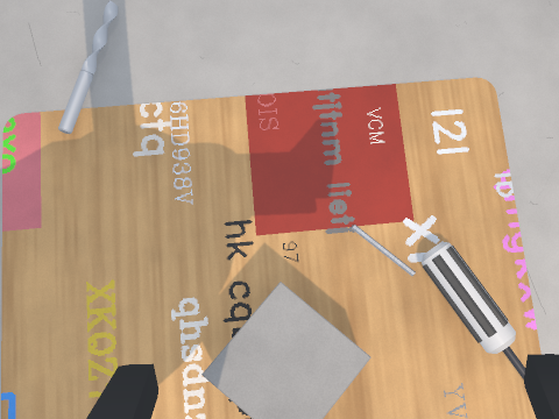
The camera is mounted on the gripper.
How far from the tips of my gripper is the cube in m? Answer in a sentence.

Measured at the fingertips, my distance to the cube is 0.170 m.

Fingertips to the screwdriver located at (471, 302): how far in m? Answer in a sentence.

The distance from the fingertips to the screwdriver located at (471, 302) is 0.223 m.

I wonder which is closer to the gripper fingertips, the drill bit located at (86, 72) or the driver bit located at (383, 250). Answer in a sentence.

For the drill bit located at (86, 72) versus the driver bit located at (383, 250), the item nearer the tool tip is the driver bit.

